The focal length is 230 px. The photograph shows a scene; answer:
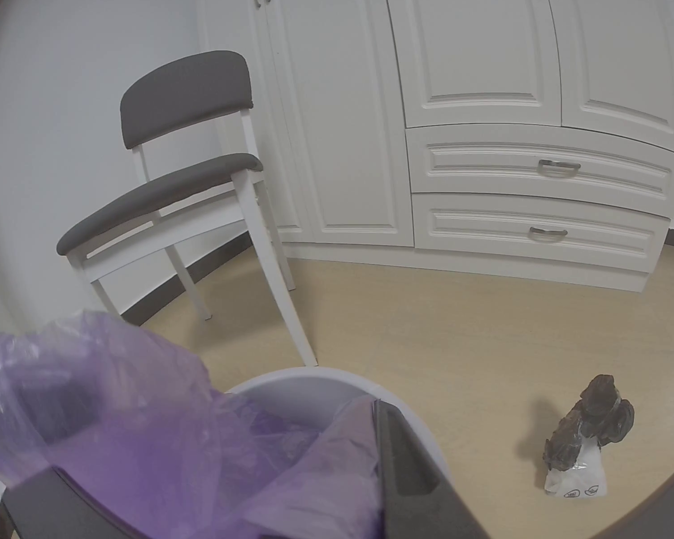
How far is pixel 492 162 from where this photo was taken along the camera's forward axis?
478 mm

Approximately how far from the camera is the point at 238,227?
51.34 inches

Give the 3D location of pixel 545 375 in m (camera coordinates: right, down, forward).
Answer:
(0.406, 0.206, 0.318)

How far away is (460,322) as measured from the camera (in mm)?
513

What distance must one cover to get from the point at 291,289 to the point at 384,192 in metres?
0.460

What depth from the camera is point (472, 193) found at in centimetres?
55.1

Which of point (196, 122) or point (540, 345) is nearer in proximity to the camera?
point (540, 345)

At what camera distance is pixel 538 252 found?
51.6 cm

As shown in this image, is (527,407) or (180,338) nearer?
(527,407)

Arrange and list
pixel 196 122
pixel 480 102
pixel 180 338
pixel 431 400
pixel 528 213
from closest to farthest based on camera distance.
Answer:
pixel 431 400 → pixel 480 102 → pixel 528 213 → pixel 196 122 → pixel 180 338

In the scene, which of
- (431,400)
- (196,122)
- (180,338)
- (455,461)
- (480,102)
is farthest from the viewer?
(180,338)

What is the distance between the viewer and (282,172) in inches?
33.19

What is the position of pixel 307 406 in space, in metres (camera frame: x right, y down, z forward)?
(-0.033, 0.138, 0.215)

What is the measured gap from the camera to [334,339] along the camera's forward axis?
0.573 meters

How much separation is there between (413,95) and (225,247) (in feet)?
3.714

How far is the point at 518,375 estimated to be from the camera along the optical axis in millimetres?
342

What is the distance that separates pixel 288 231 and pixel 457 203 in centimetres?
67.2

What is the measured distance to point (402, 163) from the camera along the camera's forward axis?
612mm

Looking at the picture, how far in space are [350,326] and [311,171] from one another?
53.5cm

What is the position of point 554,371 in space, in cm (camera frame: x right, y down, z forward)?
(43.1, 20.1, 31.3)

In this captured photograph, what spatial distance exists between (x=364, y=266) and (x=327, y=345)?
0.400 metres

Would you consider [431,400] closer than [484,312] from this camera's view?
Yes

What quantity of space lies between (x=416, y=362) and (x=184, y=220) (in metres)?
0.499
